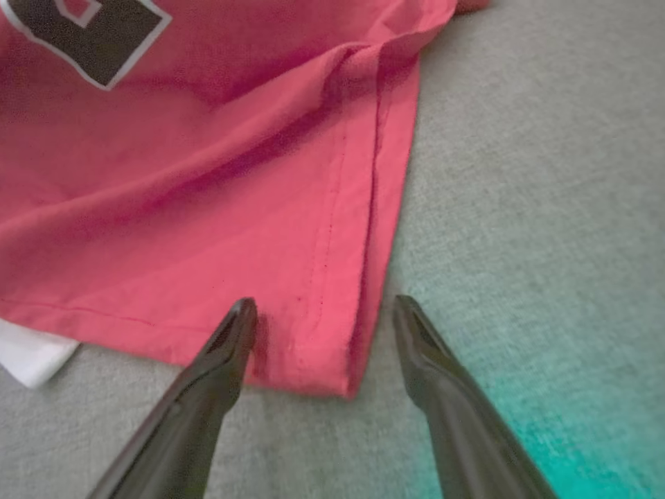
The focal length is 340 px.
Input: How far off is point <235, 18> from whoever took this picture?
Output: Roughly 13.0 cm
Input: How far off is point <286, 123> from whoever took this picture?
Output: Roughly 15.0 cm
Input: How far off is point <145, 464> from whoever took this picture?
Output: Roughly 5.7 cm
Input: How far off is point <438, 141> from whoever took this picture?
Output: Roughly 14.2 cm
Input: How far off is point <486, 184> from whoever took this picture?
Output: Roughly 12.6 cm
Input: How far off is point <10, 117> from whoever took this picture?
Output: Roughly 13.7 cm
